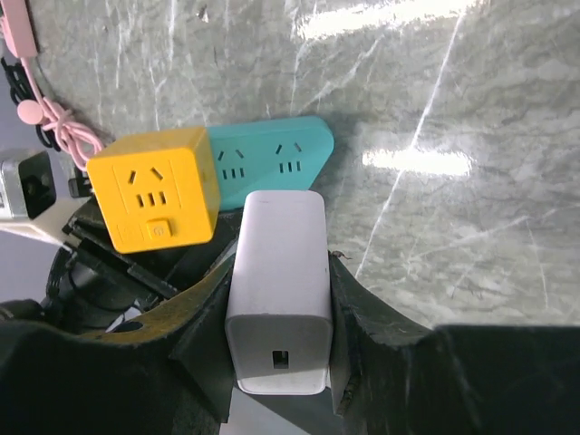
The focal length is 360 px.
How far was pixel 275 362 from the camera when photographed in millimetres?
112

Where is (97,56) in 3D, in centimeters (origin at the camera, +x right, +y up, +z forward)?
(-24.9, 19.9, 44.0)

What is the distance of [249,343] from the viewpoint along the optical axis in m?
0.11

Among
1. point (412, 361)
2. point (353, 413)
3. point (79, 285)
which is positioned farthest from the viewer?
point (79, 285)

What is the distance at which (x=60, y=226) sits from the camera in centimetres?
25.4

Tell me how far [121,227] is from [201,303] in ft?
0.45

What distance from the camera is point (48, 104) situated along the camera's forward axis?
1.755 ft

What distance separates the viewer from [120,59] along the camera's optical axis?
412 millimetres

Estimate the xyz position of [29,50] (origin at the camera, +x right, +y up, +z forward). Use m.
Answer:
(-0.393, 0.243, 0.518)

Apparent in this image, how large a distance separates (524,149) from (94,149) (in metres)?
0.51

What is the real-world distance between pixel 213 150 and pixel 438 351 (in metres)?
0.24

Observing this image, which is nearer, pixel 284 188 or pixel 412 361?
pixel 412 361

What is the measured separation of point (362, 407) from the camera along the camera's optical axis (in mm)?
67

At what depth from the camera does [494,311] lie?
0.854 feet

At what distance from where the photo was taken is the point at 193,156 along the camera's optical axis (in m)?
0.19

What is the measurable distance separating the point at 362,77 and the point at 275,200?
15.2 cm

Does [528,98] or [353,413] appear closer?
[353,413]
